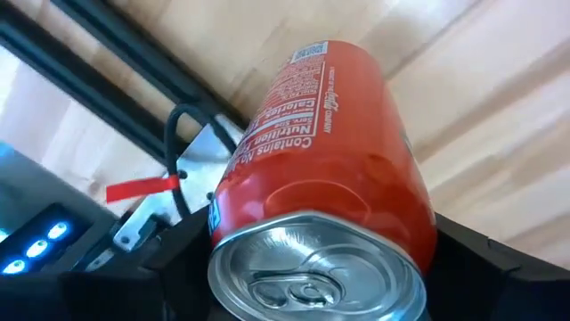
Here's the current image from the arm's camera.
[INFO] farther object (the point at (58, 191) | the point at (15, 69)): The point at (58, 191)
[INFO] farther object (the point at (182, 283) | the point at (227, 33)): The point at (227, 33)
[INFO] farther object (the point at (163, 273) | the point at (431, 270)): The point at (431, 270)
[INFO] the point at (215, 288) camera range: 3.1 inches
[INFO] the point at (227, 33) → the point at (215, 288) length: 6.8 inches
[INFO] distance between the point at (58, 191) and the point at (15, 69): 5.1 inches
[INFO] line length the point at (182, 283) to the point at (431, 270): 2.7 inches
